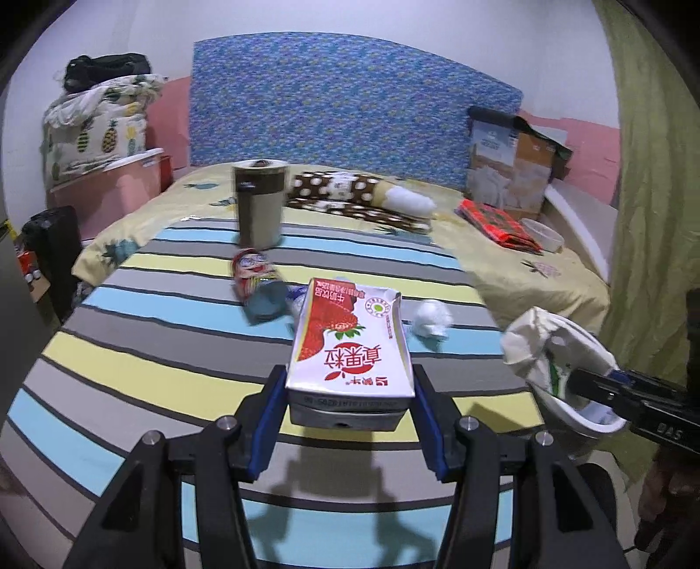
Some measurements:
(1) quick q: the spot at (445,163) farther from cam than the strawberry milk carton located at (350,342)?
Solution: Yes.
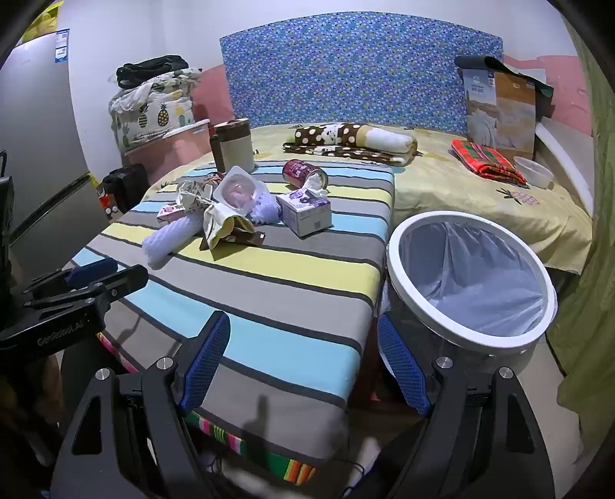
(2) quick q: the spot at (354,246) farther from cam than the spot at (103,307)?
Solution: Yes.
